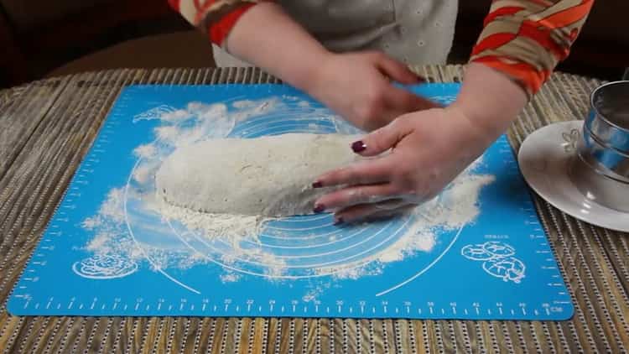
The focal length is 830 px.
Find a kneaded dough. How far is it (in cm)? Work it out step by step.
Location: (252, 174)
Edge pixels: (157, 185), (358, 158)
Span in the image = √((358 - 157)² + (185 - 158)²) = 203 px
Physical span ≈ 22.0 cm
Depth = focal length × physical span / span in the image = 830 × 22.0 / 203 = 90.0 cm
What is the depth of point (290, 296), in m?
0.797
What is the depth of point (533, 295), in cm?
79.1
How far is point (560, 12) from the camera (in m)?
0.812
